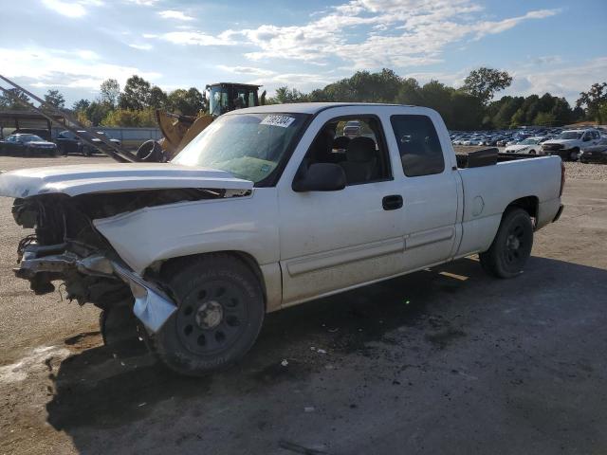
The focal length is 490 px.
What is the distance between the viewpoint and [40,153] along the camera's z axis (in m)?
30.9

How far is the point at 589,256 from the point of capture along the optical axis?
677cm

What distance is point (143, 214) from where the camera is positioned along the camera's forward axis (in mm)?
3053

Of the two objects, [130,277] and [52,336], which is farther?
[52,336]

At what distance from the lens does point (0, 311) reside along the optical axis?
4.64 metres

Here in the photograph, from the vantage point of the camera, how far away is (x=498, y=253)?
553 centimetres

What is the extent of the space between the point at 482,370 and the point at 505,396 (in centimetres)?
35

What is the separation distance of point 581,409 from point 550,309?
1.87m

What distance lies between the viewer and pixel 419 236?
179 inches

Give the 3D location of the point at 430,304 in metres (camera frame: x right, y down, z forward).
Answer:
(1.27, 0.78, 4.89)

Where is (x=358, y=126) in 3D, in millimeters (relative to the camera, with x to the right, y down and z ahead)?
(525, -956, 4617)

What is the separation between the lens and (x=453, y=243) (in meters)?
4.92

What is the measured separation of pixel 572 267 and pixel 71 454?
19.5 ft

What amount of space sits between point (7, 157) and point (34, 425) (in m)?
31.8

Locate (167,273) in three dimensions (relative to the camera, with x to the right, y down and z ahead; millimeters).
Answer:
(-907, 307, 3254)

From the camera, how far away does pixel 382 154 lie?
4367mm

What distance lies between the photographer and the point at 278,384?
11.1 ft

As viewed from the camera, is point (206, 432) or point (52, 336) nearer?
point (206, 432)

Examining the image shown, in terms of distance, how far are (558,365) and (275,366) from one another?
6.94 ft

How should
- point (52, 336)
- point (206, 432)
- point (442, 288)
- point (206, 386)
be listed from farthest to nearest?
point (442, 288), point (52, 336), point (206, 386), point (206, 432)

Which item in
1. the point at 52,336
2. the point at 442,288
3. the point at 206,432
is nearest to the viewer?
the point at 206,432

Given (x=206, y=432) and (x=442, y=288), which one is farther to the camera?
(x=442, y=288)

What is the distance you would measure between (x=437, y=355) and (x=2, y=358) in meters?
3.34
